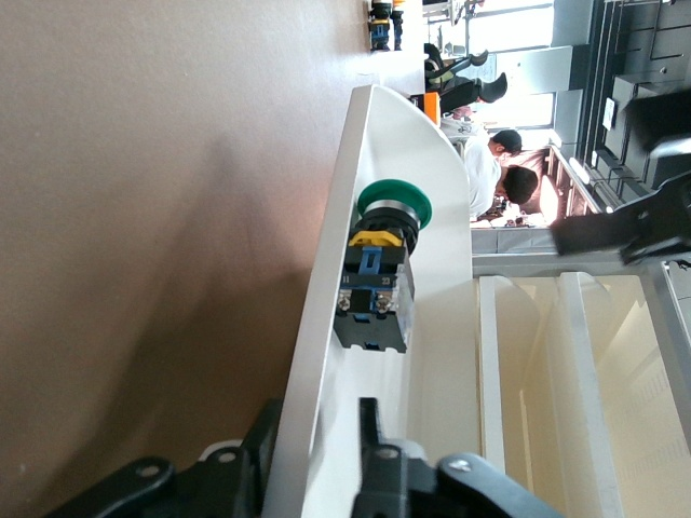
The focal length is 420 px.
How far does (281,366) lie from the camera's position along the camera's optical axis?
315 mm

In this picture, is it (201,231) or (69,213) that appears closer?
(69,213)

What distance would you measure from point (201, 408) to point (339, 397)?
7.6 cm

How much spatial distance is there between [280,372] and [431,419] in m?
0.121

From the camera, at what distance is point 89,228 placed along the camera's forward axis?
15.4 cm

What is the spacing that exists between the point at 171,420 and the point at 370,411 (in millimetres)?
107

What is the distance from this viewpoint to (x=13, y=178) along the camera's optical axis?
0.128 m

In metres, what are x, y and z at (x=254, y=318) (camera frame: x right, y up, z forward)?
(-0.062, -0.036, 0.274)

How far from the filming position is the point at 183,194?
20.6 centimetres

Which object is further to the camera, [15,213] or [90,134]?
[90,134]

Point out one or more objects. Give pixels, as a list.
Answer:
- wall (316,437)

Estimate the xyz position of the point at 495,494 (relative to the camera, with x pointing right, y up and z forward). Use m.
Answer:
(0.034, -0.054, 0.097)

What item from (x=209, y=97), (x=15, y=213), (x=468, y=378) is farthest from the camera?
(x=468, y=378)

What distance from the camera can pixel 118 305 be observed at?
16.6cm

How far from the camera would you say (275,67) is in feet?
1.005

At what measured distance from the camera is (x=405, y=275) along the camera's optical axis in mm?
188

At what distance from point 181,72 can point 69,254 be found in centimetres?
10.9

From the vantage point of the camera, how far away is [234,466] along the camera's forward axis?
111 mm
